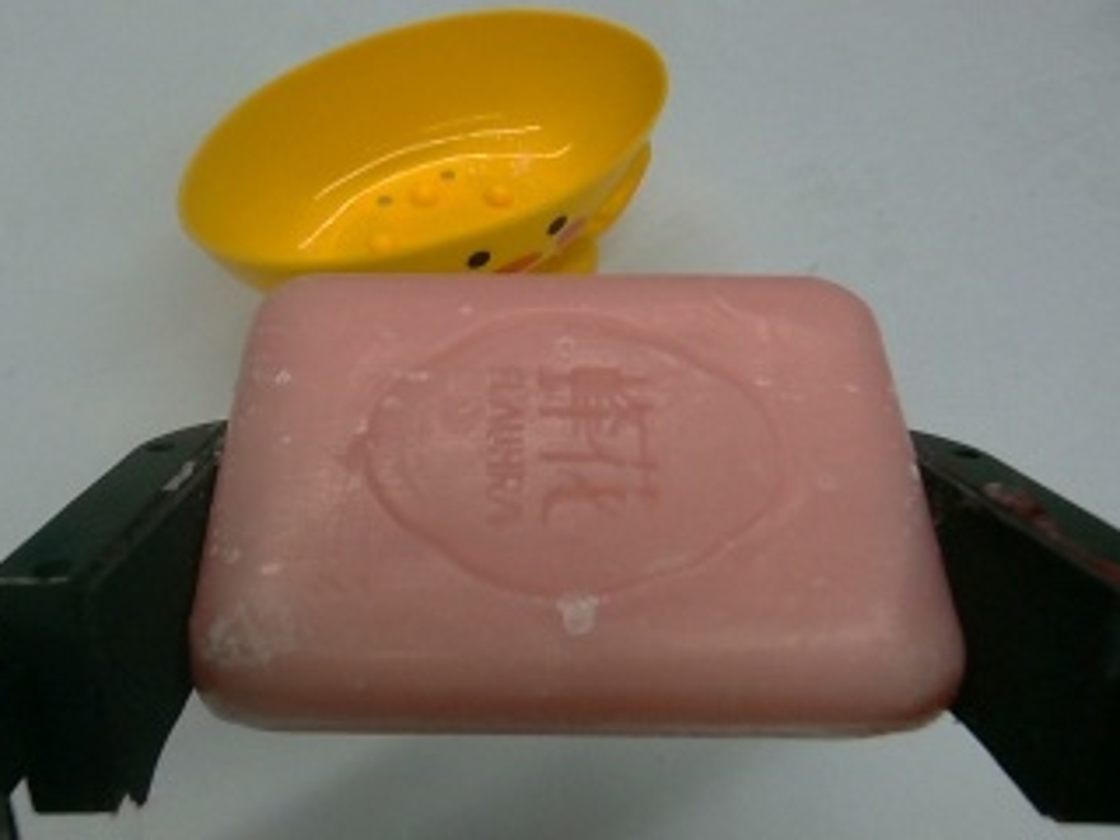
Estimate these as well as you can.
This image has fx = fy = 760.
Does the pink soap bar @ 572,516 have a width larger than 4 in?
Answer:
no
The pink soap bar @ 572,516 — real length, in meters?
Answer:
0.073 m
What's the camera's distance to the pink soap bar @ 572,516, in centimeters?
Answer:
7.6 cm
